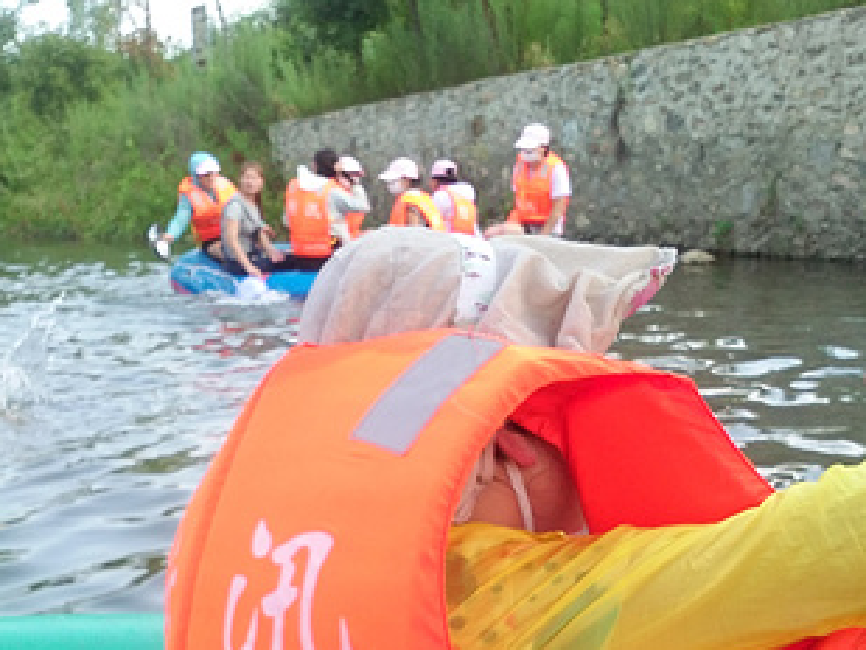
what length is the white cloth located at (483,287)
Roughly is fine.
Answer: 0.3 m
i need the depth for the reflective silver strip on life jacket located at (424,390)
Roughly is fine.
Answer: 1.5 m
